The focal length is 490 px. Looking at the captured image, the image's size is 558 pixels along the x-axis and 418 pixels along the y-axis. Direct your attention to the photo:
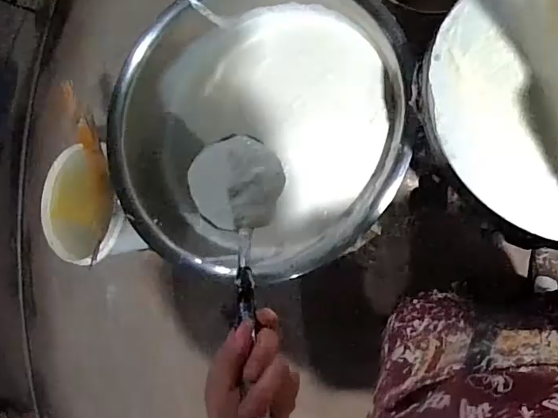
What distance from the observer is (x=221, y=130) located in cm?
84.8

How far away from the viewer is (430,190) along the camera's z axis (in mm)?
1336

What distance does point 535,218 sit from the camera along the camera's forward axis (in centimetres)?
51.5

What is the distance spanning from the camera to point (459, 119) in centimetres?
55.2

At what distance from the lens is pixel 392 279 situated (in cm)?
129.6

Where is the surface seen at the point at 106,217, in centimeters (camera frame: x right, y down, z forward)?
(-36.7, 0.1, 98.6)

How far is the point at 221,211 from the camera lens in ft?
1.597

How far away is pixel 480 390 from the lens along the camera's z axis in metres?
0.344

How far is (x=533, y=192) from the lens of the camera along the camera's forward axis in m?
0.515

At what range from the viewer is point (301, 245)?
857 millimetres

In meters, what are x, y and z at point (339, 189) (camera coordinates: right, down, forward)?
(0.099, -0.031, 0.801)

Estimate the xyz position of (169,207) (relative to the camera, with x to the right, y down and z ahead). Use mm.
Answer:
(-204, -10, 892)
